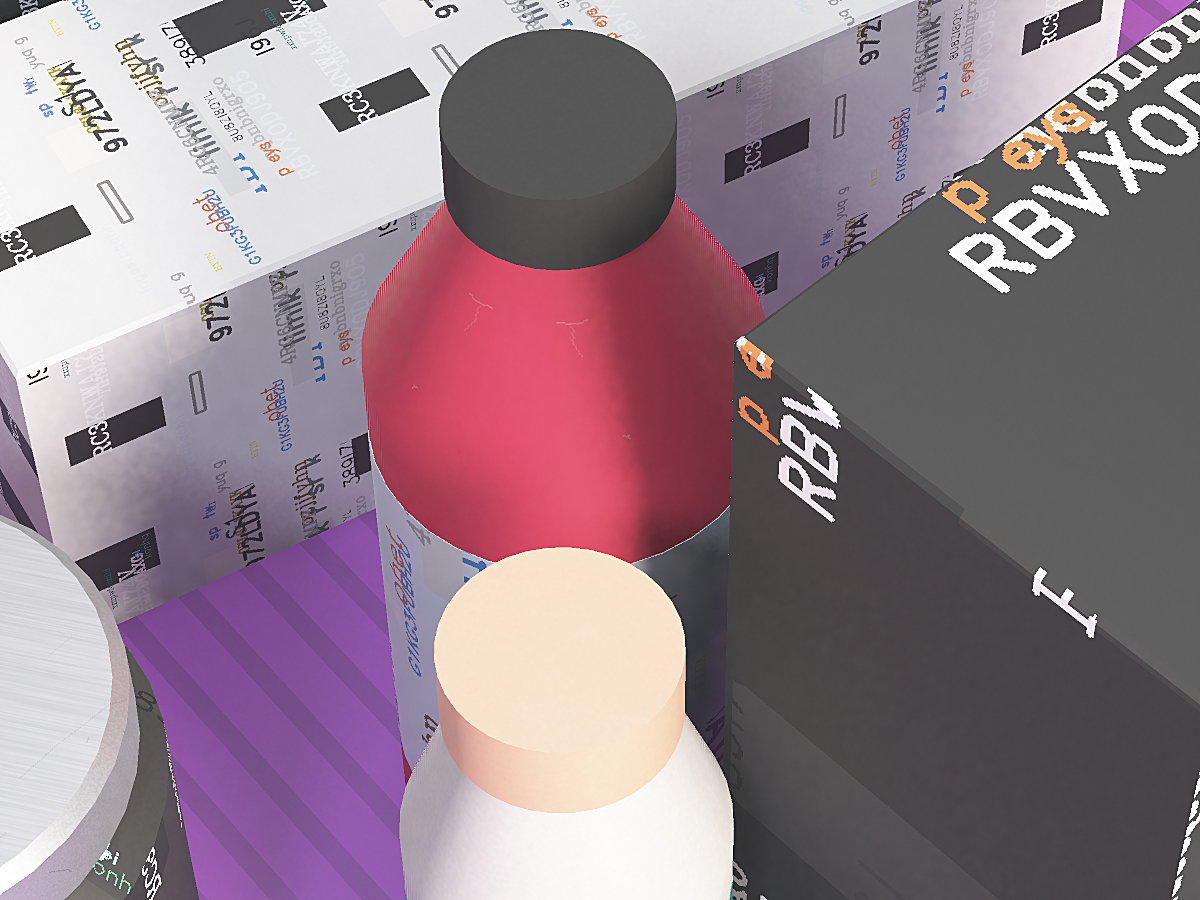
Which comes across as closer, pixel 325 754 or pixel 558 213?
pixel 558 213

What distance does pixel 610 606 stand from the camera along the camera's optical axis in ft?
1.36

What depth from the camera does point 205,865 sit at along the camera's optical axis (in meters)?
0.54

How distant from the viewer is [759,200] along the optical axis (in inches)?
22.64

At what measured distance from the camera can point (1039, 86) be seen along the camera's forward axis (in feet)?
1.95

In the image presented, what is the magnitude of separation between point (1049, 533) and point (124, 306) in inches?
7.49

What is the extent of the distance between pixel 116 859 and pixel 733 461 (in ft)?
0.33

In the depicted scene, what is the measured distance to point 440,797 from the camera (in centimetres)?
42.5

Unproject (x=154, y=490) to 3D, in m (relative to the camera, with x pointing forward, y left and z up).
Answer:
(0.546, 0.071, -0.006)

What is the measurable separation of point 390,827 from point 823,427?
6.87 inches

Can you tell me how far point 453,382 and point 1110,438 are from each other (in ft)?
0.33

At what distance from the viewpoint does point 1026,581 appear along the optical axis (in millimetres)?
374

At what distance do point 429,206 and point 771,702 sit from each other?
0.13m

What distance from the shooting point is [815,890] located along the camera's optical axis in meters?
0.46

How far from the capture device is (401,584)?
0.49m

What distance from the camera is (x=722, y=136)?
558 millimetres

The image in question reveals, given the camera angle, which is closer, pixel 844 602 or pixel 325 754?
pixel 844 602

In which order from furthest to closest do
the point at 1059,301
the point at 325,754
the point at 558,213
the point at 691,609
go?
the point at 325,754, the point at 691,609, the point at 558,213, the point at 1059,301

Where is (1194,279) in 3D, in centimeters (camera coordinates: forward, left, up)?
(39.7, -6.9, 2.0)

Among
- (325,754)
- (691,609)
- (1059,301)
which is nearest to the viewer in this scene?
(1059,301)

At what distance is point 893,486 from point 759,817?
9.1cm

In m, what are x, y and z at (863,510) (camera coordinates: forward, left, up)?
(0.393, -0.030, -0.007)
